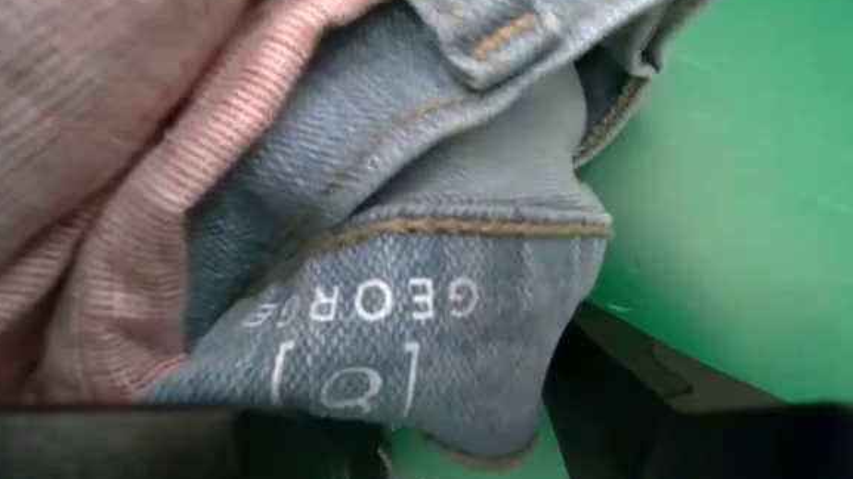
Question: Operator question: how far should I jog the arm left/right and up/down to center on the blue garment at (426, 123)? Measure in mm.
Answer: Left: 9 millimetres / up: 46 millimetres.

